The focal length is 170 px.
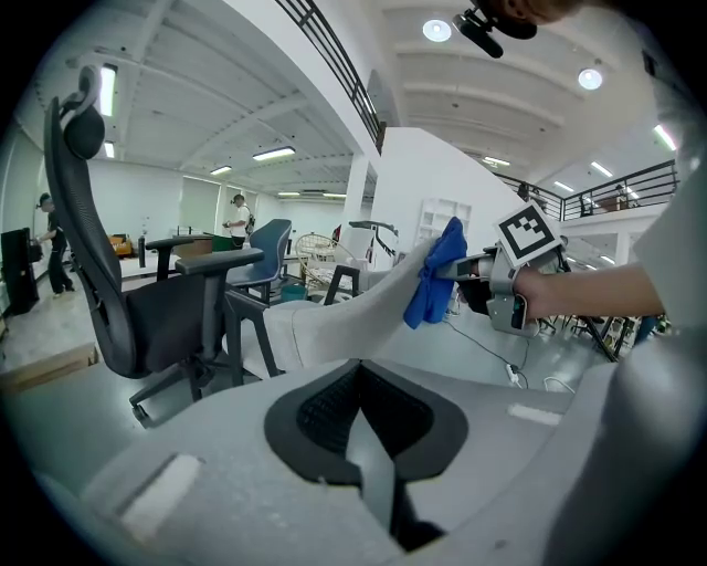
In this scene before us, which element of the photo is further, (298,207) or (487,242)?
(298,207)

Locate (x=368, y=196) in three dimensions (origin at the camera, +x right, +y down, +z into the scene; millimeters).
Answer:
(433, -3170, 5863)

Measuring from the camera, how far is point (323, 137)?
8.331 feet

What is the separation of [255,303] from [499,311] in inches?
14.46

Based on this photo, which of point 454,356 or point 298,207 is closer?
point 454,356

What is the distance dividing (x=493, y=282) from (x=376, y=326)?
7.15 inches

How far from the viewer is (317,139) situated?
2619 millimetres

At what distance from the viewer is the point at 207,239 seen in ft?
9.132

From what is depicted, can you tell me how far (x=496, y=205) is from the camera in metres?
2.749

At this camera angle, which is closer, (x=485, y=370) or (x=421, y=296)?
(x=421, y=296)

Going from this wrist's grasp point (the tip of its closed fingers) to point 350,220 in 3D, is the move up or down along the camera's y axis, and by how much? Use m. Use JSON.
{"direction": "up", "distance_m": 1.132}

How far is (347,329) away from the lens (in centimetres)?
24.1

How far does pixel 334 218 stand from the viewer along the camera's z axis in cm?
612.1

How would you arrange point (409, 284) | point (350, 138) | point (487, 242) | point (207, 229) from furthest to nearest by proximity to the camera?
point (207, 229) > point (487, 242) > point (350, 138) > point (409, 284)

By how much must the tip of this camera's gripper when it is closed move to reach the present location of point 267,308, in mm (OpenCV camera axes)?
(-148, -9, 133)

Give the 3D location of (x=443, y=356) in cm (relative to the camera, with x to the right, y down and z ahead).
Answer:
(71.3, 62.6, 121.8)

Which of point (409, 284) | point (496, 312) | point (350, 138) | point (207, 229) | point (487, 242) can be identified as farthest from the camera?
point (207, 229)

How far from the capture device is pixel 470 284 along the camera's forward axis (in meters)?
0.238

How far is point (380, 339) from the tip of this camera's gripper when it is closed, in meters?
0.188

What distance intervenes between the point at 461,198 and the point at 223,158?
600.8 cm

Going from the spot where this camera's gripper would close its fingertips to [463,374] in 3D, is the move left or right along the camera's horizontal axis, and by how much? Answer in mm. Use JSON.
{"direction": "right", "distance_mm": 771}

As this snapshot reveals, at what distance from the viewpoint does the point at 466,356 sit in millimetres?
1228

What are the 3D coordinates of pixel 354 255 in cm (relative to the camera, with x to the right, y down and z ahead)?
(-2.9, -26.0, 173.7)

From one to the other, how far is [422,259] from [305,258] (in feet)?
6.190

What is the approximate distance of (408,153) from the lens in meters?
3.170

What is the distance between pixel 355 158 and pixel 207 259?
130.32 inches

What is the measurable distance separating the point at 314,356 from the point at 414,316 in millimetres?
189
